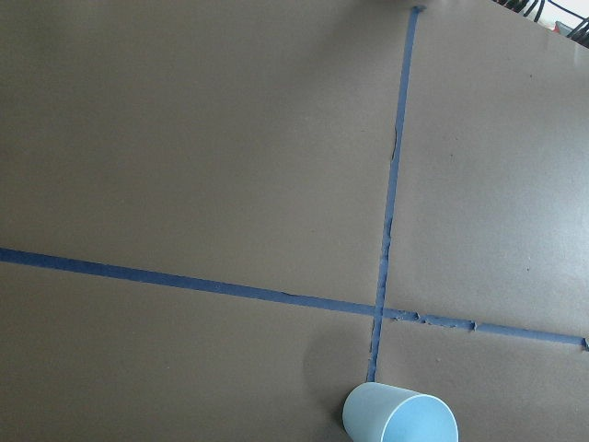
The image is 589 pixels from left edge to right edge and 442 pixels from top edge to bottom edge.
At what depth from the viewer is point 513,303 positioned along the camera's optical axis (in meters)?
0.500

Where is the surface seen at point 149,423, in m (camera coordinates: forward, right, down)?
(0.346, -0.118, 0.162)

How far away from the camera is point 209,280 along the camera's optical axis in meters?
0.374

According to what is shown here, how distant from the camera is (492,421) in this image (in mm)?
474

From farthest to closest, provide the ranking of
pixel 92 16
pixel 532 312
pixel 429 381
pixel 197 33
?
1. pixel 532 312
2. pixel 429 381
3. pixel 197 33
4. pixel 92 16

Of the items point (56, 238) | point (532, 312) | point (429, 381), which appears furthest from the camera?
point (532, 312)

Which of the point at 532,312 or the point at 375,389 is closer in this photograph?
the point at 375,389

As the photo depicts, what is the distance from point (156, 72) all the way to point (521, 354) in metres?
0.494

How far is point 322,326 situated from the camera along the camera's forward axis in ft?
1.343

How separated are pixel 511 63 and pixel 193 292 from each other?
0.469 m

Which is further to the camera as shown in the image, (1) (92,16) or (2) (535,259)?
(2) (535,259)

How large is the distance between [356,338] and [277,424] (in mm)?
109

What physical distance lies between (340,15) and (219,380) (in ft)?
1.242

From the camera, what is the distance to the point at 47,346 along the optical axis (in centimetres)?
32.3

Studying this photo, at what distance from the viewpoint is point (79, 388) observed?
12.95 inches

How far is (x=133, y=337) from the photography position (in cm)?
34.7

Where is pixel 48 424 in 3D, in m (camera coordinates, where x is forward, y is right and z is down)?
(0.319, -0.185, 0.151)

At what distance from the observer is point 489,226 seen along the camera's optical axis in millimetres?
496

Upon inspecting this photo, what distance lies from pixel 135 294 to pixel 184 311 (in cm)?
4.2

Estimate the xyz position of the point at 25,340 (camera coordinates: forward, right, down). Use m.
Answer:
(0.319, -0.201, 0.087)

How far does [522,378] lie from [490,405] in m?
0.056

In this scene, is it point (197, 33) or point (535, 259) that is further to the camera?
point (535, 259)

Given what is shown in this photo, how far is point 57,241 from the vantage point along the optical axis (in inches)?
13.09
